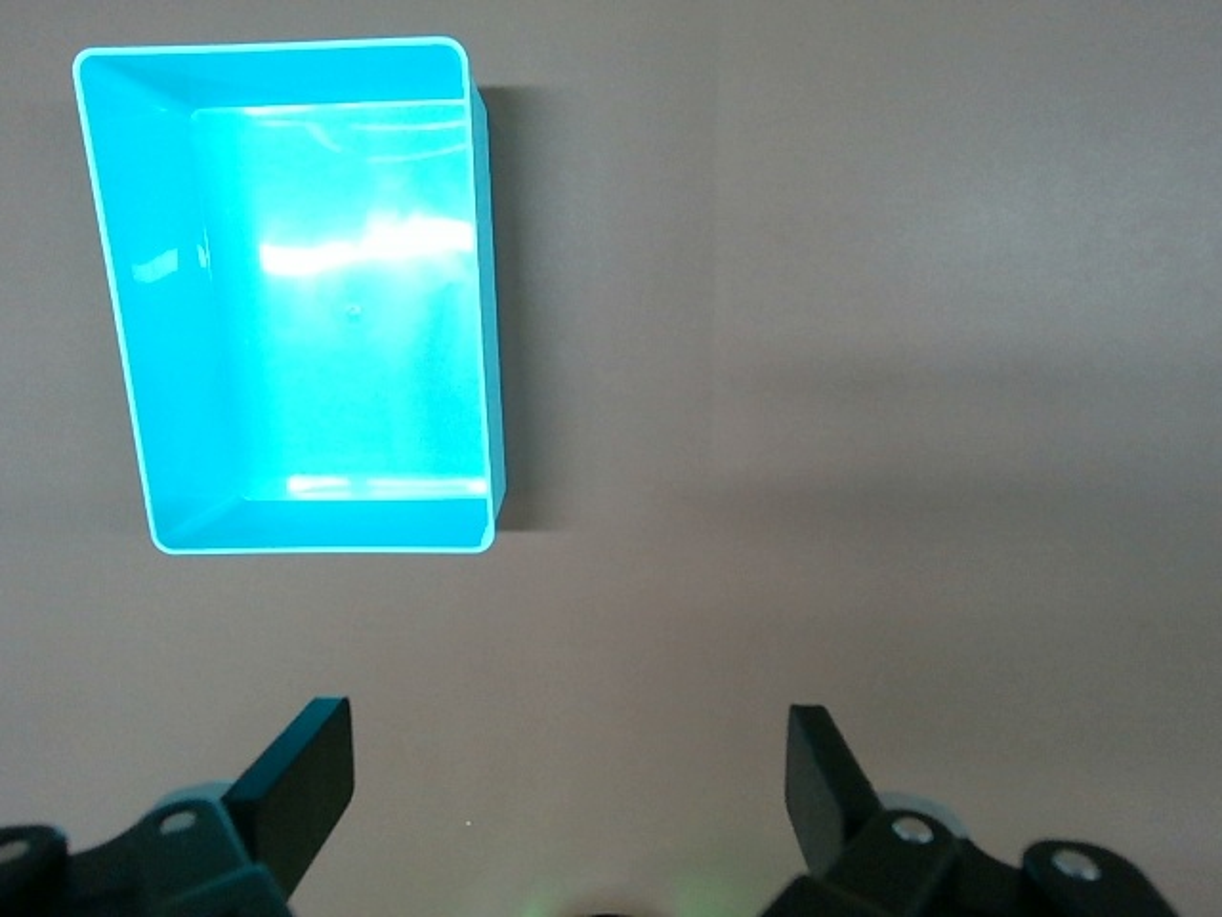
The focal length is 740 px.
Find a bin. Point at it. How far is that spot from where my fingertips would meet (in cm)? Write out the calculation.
Where the fingertips would meet: at (570, 746), depth ≈ 16.4 cm
Bin: at (308, 297), depth ≈ 56.7 cm
Ahead = object depth - fingertip depth = 56.7 - 16.4 = 40.3 cm
Right of the fingertips ≈ -22.7 cm
Down from the fingertips ≈ -19.3 cm
Total distance = √(ahead² + right² + down²) = √(40.3² + (-22.7)² + (-19.3)²) = 50.1 cm
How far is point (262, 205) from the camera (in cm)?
55.3
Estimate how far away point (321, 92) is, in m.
0.517
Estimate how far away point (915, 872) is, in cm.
9.7
